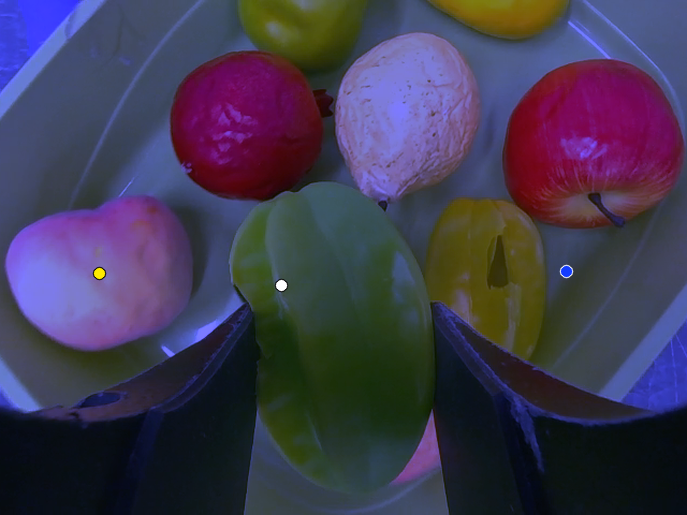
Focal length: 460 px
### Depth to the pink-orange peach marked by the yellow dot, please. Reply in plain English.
Around 197 millimetres.

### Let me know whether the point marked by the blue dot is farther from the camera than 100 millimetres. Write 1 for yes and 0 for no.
1

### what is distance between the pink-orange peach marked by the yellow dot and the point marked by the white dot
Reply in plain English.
I get 116 millimetres.

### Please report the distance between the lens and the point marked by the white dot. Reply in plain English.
It's 120 millimetres away.

